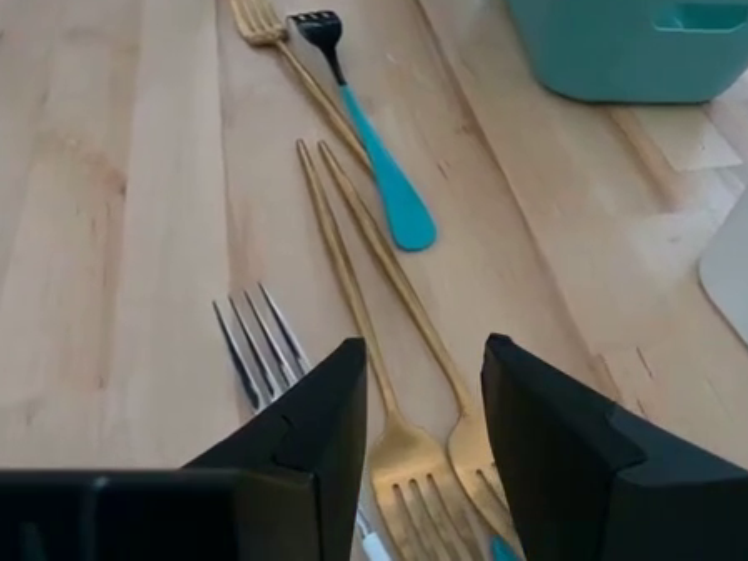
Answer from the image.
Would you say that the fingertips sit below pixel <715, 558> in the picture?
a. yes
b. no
b

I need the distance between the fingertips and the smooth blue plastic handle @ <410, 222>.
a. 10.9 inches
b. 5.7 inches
b

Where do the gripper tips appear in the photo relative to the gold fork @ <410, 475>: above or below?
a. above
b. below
a

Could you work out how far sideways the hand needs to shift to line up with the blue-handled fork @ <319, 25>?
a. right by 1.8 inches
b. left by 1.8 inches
b

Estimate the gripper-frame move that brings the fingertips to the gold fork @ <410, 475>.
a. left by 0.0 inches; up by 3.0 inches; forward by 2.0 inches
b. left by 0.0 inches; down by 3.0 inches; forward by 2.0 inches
b

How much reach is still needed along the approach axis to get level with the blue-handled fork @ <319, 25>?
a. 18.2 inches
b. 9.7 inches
b

